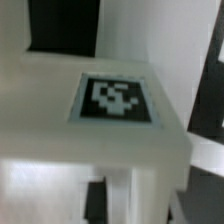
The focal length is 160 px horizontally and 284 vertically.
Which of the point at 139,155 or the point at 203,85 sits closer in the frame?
the point at 139,155

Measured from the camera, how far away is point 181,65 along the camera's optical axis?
0.261 feet

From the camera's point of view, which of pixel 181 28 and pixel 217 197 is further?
pixel 217 197

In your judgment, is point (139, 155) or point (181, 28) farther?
point (181, 28)

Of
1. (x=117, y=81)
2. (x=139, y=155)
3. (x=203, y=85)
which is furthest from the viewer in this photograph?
(x=203, y=85)

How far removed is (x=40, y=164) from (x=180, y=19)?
8.4cm

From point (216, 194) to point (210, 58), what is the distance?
5.0 centimetres

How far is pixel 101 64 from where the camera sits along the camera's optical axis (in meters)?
0.072

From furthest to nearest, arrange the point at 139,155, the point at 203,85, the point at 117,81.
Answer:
1. the point at 203,85
2. the point at 117,81
3. the point at 139,155

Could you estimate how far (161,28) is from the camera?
2.96 inches

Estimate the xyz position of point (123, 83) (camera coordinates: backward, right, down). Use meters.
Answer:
(-0.061, 0.004, -0.006)

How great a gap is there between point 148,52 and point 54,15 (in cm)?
4.6

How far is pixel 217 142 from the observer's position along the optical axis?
90 mm

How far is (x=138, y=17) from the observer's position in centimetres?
7.4

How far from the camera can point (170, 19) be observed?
0.074 meters

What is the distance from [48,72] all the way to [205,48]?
0.239 ft

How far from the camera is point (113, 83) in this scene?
0.197ft

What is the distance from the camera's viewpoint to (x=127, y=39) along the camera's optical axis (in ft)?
0.250

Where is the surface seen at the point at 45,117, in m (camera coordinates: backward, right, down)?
(-0.042, -0.018, 0.001)

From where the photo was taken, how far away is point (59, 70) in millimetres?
65

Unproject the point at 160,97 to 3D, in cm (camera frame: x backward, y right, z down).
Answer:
(-5.5, 1.6, -0.2)
